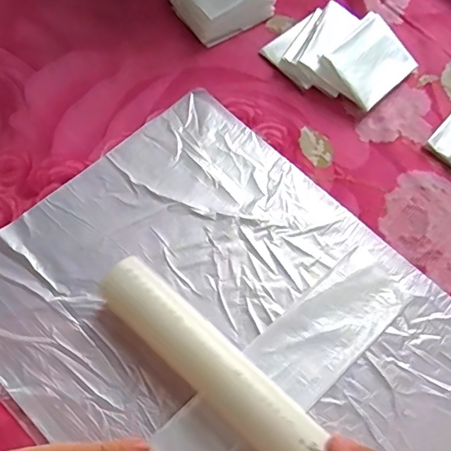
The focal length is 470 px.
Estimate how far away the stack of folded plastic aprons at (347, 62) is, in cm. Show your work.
Edges: (305, 17), (380, 101)
True size ≈ 10.6 cm
Size in pixels = √((380 − 305)² + (101 − 17)²) = 113 px
Distance from the camera = focal length × true size / size in pixels = 470 × 10.6 / 113 = 44.1 cm
